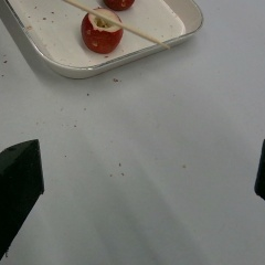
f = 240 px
what depth is the skewer at <142, 35> at
In centimetres, please. Roughly is fine. Leave out the unit.
20
Which of the surface at <118, 182> or the surface at <155, 19> is the shorter distance from the camera?
surface at <118, 182>
Estimate how far from the lens the surface at <179, 131> is. In centimetres, please. Roughly is fine. Leave out the unit.
17
What is the distance between the camera and the surface at <6, 57>, in centimetres? Roughly is fine. Leave out the unit.
16
